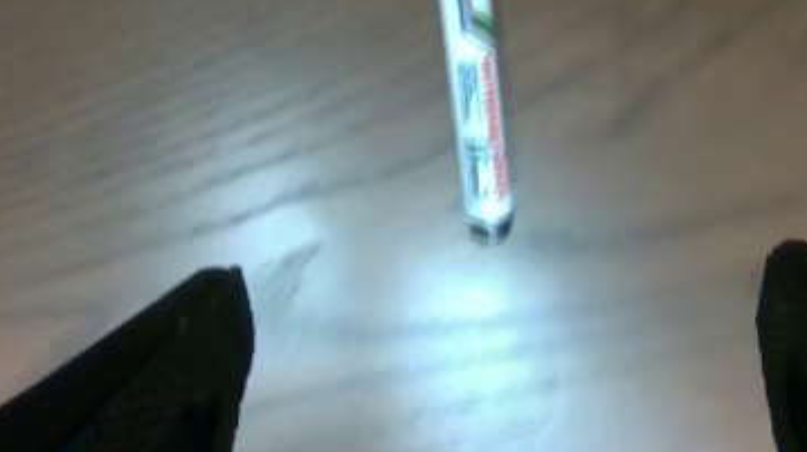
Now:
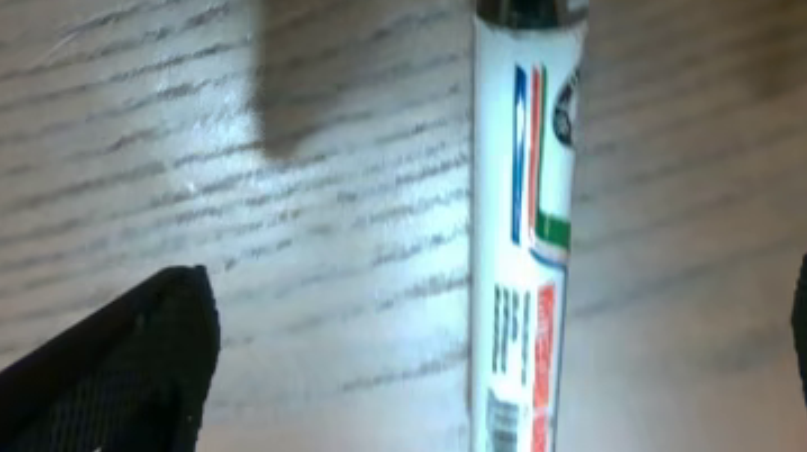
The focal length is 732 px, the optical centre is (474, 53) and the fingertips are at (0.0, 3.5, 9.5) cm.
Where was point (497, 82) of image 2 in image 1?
out of view
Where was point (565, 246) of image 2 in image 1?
[493, 32]
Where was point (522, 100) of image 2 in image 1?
out of view
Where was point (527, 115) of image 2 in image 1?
out of view
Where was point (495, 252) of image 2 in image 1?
[454, 43]
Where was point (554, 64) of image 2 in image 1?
out of view
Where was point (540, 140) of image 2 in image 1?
out of view
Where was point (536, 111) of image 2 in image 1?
out of view
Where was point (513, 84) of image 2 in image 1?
out of view
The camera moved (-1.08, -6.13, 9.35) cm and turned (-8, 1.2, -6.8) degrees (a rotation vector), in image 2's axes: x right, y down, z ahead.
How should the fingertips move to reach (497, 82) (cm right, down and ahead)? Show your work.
Match in image 1: out of view, so can't triangulate
Depth ≈ 9.6 cm
Right of the camera = (x - centre x) × depth / focal length = (497 - 474) × 9.6 / 732 = 0.3 cm
Down from the camera = (y - centre y) × depth / focal length = (82 - 53) × 9.6 / 732 = 0.4 cm
From the fingertips = (right, down, depth) - fingertips = (0.3, 0.4, 9.6) - (0.0, 3.5, 9.5) = (0.3, -3.1, 0.1) cm
Between the fingers? no
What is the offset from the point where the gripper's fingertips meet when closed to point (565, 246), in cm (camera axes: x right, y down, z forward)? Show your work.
Match in image 1: (493, 32)
Lens distortion: small
With the camera's turn undone = (493, 32) rotated by (8, -1.2, 6.8) degrees = (486, -70)
Shift in y = -70 - 246 = -316 px
Pixels from centre = -70 - 53 = -123 px
Depth = (focal length × move down - pixels from centre × move ahead) / shift = (732 × (-6.13) - (-123) × 9.35) / (-316) = (-4487.16 - (-1150.05)) / (-316) = -3337.11 / (-316) = 10.6 cm
Right of the camera = (x - centre x) × depth / focal length = (565 - 474) × 10.6 / 732 = 1.3 cm
Down from the camera = (y - centre y) × depth / focal length = (246 - 53) × 10.6 / 732 = 2.8 cm
From the fingertips = (right, down, depth) - fingertips = (1.3, 2.8, 10.6) - (0.0, 3.5, 9.5) = (1.3, -0.7, 1.1) cm
Between the fingers? maybe
